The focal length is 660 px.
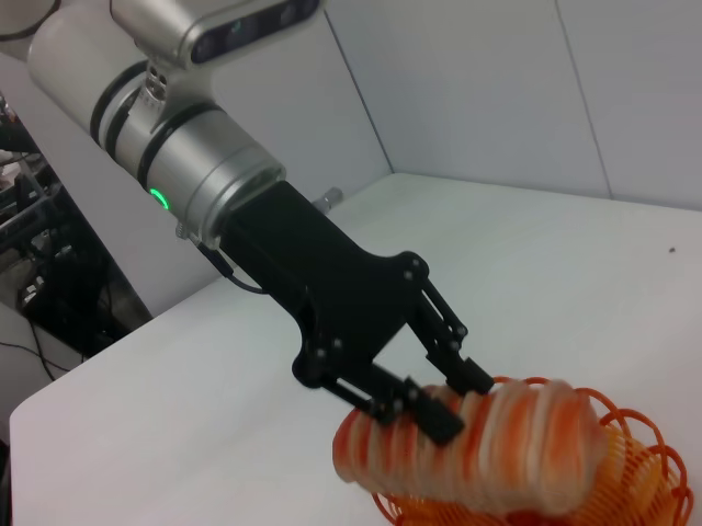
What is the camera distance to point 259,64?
0.892 m

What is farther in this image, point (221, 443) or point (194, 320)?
point (194, 320)

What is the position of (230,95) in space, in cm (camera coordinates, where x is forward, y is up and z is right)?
(88.5, 22.4, -16.9)

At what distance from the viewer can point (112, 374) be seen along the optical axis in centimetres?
79.3

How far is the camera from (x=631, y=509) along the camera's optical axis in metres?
0.311

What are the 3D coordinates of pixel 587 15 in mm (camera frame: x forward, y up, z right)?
(549, 204, 187)

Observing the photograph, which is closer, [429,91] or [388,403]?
[388,403]

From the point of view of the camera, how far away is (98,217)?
85.1 cm

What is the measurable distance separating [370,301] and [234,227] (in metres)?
0.067

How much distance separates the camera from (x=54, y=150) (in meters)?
0.810

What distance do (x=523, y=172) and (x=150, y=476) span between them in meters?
0.489

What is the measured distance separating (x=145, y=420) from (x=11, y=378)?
1362 mm

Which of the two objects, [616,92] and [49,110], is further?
[49,110]

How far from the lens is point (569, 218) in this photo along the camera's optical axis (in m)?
0.641

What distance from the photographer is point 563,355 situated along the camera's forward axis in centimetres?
46.8

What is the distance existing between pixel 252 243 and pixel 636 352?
0.286 m

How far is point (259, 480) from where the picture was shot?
0.494 m

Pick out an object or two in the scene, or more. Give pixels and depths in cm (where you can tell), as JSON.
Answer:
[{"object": "bread", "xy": [516, 449]}, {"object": "wall panel", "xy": [495, 88], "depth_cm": 70.2}, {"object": "basket", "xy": [641, 471], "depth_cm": 31.4}]
